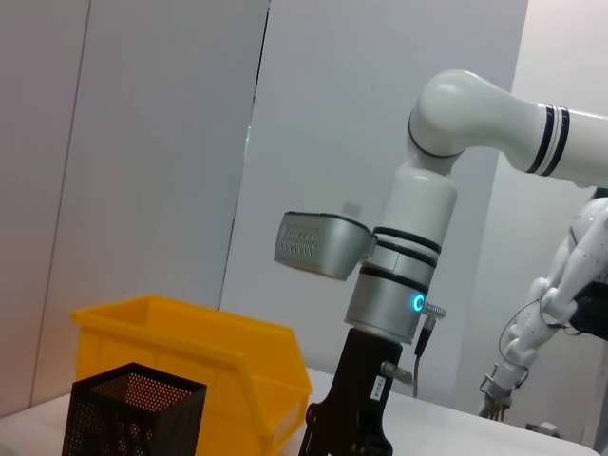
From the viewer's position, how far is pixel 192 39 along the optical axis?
0.759 m

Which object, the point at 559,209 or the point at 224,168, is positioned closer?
the point at 224,168

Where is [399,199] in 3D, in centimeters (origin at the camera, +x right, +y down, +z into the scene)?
(8.7, -2.7, 49.6)

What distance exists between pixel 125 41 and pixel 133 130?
9.9 cm

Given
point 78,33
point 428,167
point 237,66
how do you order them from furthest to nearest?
1. point 237,66
2. point 78,33
3. point 428,167

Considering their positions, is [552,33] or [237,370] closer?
[237,370]

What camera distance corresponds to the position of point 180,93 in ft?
2.481

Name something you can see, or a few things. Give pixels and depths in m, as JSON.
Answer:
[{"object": "trash can", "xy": [189, 356], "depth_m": 0.523}, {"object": "pen holder", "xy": [129, 412], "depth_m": 0.391}]

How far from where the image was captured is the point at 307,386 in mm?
626

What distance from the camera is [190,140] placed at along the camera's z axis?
80.0cm

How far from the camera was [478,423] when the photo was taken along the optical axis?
797 mm

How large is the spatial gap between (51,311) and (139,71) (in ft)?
0.931

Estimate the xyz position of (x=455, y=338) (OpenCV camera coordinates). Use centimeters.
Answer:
(24.1, 16.6, 88.9)

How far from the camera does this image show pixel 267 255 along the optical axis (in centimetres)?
96.0

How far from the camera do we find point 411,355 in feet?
2.971

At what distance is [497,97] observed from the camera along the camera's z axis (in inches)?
18.48

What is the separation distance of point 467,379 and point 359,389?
210.9 centimetres

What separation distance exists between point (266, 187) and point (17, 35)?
0.501 meters
